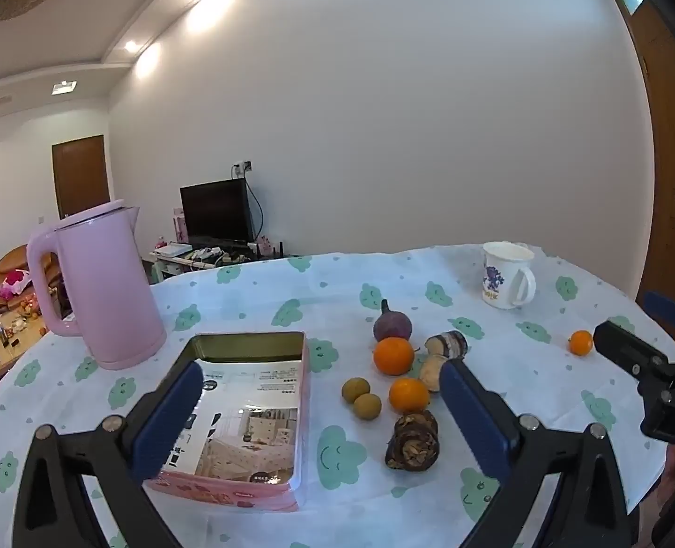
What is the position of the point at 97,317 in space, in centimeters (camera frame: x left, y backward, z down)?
(32.4, -28.4, 5.8)

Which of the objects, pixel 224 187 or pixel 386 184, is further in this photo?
pixel 224 187

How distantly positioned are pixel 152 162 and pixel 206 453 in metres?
3.09

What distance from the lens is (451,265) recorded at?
527mm

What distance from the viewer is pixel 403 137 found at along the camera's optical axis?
128.9 cm

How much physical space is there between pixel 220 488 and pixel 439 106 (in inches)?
58.93

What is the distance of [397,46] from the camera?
109.7 centimetres

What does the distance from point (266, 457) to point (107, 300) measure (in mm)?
287

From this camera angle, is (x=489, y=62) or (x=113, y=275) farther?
(x=489, y=62)

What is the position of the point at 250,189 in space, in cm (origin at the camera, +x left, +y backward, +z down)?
(59.3, -184.7, -58.3)

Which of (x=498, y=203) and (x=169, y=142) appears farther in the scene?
(x=169, y=142)

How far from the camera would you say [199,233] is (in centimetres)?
207.4

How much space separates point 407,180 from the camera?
1.36m

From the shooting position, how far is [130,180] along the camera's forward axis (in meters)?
2.70

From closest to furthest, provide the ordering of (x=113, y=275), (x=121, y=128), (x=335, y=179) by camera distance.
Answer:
(x=113, y=275), (x=335, y=179), (x=121, y=128)

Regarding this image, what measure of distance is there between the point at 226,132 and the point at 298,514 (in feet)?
7.12

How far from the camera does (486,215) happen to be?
122.3cm

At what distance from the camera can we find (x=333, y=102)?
137.8 centimetres

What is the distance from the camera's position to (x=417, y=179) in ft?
4.37

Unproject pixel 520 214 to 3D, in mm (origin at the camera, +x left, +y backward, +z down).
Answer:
(-869, -1139, -286)

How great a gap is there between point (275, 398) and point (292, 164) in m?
1.58

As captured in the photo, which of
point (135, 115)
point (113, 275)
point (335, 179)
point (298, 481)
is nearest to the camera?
point (298, 481)

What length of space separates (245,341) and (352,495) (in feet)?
0.73
